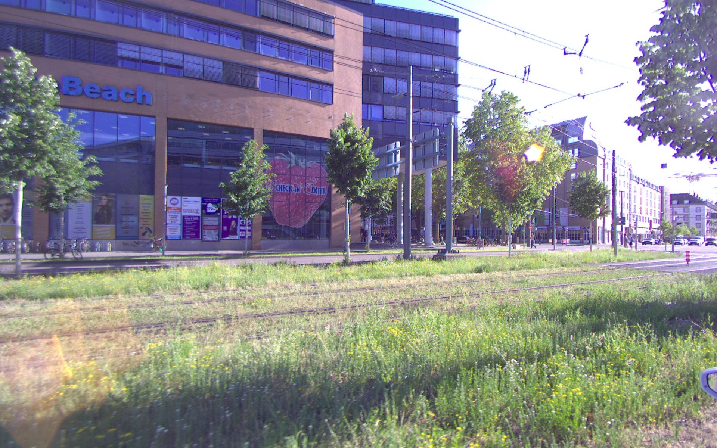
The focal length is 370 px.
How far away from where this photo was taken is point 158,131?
96.6 ft

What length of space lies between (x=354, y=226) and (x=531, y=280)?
25996 millimetres

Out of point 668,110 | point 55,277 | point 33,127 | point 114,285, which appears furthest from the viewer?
point 33,127

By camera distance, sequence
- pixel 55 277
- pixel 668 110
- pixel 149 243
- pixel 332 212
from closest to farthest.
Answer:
pixel 668 110 < pixel 55 277 < pixel 149 243 < pixel 332 212

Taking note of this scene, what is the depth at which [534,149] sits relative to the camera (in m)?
44.3

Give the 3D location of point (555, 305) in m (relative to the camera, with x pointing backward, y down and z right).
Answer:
(-7.45, 1.54, 3.93)

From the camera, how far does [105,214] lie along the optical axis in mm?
28367

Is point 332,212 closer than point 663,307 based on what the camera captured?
No

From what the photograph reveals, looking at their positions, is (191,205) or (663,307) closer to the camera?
(663,307)

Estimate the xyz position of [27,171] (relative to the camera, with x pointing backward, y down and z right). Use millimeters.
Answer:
(-10760, -1537, -9773)

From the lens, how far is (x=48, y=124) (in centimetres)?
1082

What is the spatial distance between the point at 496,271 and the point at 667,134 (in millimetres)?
9134

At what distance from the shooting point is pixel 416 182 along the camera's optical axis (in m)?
57.2

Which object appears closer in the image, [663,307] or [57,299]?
[663,307]

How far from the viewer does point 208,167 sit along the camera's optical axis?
3131 cm

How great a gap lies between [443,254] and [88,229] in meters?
26.5

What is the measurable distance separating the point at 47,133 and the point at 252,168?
15.6 m

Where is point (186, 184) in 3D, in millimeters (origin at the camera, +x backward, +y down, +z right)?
(-30563, -3402, -14527)

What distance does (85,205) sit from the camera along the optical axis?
2790 centimetres

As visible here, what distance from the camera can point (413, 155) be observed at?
22.4 m

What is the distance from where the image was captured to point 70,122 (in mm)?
20584

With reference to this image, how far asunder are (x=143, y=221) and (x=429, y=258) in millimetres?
24004

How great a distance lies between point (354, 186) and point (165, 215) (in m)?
20.9
